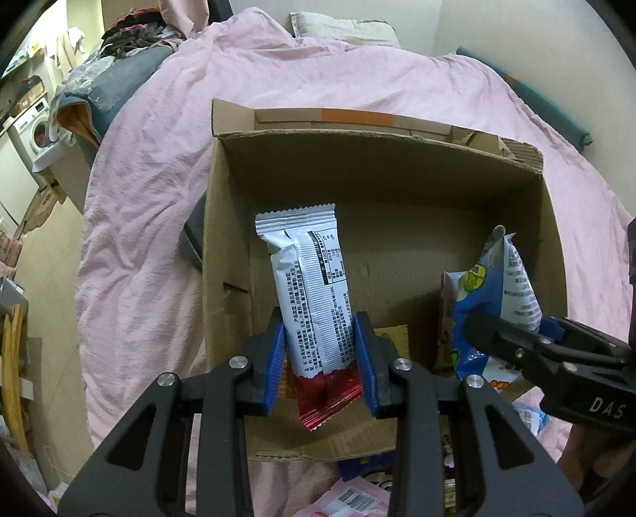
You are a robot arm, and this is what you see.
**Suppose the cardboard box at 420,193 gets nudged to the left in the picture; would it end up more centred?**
yes

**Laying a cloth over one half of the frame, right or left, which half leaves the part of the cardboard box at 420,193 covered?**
right

